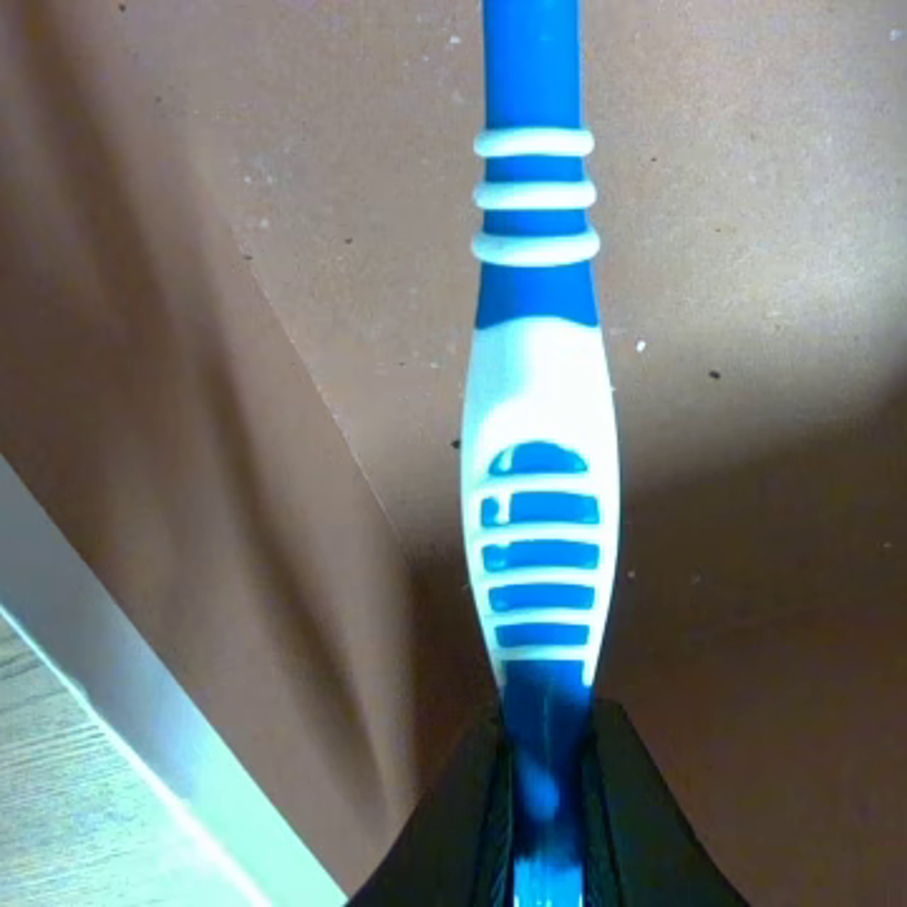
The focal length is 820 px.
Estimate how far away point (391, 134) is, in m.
0.149
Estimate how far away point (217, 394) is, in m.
0.139
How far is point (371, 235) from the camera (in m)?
0.158
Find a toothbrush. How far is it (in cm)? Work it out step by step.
Position in the image: (540, 477)
Edges: (462, 453), (616, 453)
Size in pixels = 616 - 462 = 154 px
Real size ≈ 1.5 cm
Depth = focal length * real size / size in pixels = 820 * 1.5 / 154 = 8.0 cm
